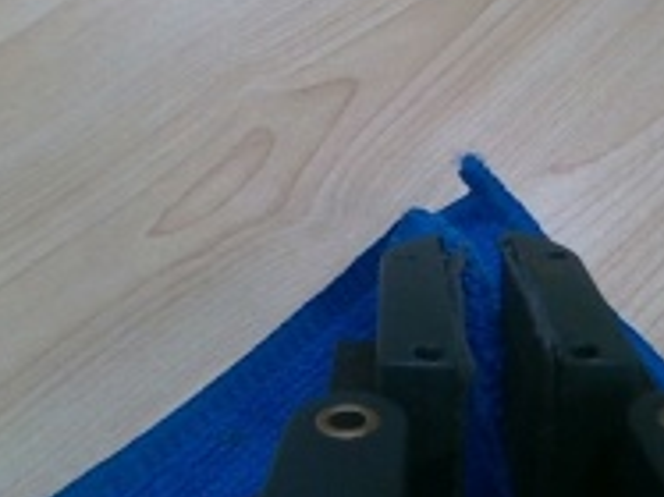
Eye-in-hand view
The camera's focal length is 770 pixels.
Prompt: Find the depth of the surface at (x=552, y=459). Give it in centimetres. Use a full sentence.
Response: The surface at (x=552, y=459) sits 7.9 cm from the camera.

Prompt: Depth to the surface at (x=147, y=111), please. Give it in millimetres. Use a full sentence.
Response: The camera sees the surface at (x=147, y=111) at a depth of 182 mm.

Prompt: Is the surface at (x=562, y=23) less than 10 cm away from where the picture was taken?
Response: nope

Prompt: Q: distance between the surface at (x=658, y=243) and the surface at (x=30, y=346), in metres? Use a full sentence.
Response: The estimated distance from the surface at (x=30, y=346) to the surface at (x=658, y=243) is 0.137 m.

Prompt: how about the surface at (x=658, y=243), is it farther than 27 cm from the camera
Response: nope

